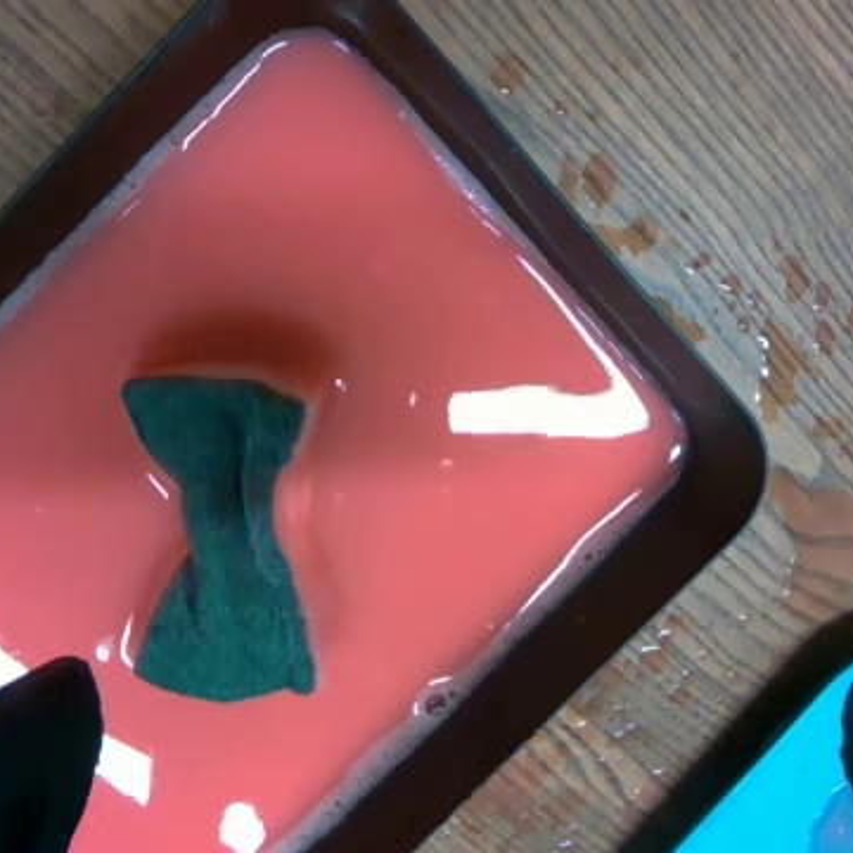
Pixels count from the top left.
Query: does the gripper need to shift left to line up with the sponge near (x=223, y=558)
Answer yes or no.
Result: Yes
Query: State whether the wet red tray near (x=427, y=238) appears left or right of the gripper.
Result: left
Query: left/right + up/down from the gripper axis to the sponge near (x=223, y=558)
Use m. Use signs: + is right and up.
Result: -0.064, -0.046
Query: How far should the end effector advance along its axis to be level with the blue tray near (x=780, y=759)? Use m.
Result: 0.127
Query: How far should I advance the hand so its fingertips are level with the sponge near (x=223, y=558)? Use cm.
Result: 9.4
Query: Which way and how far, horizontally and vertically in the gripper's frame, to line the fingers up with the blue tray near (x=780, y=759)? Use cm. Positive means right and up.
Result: 11.2, -15.8
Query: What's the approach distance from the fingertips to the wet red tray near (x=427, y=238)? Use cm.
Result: 14.6
